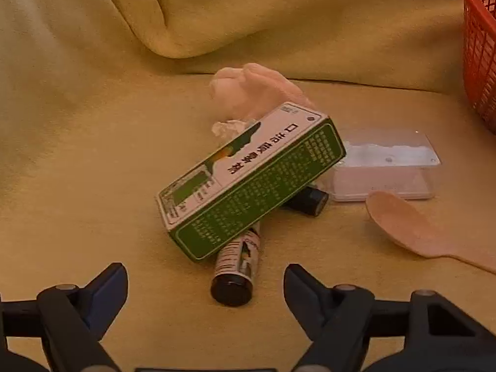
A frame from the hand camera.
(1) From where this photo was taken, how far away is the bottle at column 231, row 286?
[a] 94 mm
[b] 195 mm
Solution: b
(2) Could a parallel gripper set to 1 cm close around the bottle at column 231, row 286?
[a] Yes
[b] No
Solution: b
